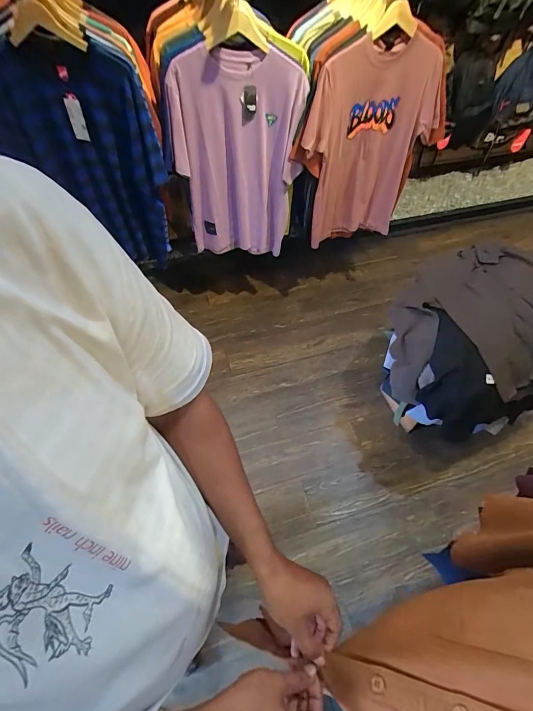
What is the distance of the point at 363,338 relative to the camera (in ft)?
5.880

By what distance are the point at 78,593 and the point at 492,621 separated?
445 mm

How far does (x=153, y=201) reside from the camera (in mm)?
1414

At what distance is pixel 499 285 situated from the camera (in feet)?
3.845

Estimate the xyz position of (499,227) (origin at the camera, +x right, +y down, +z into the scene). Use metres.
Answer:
(1.470, -0.807, 2.251)

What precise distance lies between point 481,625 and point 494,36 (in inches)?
89.94

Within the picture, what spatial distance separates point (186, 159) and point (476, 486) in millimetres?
1712

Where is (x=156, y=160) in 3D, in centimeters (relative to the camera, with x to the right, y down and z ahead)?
(-40.0, -70.8, 129.7)

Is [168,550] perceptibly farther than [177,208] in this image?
No

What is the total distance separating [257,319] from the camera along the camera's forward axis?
188.4 cm

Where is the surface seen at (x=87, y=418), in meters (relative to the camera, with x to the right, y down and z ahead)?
(-0.132, 0.046, 0.262)

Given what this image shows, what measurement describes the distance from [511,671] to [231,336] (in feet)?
5.187

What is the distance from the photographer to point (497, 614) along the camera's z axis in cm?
41.2

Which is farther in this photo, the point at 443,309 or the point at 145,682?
the point at 443,309

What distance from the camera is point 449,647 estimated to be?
413mm

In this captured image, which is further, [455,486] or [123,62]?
[455,486]

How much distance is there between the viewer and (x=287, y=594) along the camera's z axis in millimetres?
433

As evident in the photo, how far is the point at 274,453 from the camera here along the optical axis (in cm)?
150.3

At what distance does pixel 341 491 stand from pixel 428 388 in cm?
56.4

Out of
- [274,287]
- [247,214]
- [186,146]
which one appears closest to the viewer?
[186,146]

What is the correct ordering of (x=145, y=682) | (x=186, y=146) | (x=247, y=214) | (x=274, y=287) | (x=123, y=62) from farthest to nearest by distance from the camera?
(x=274, y=287)
(x=247, y=214)
(x=186, y=146)
(x=123, y=62)
(x=145, y=682)

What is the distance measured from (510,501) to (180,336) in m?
0.627

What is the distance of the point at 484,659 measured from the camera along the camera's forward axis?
0.391m
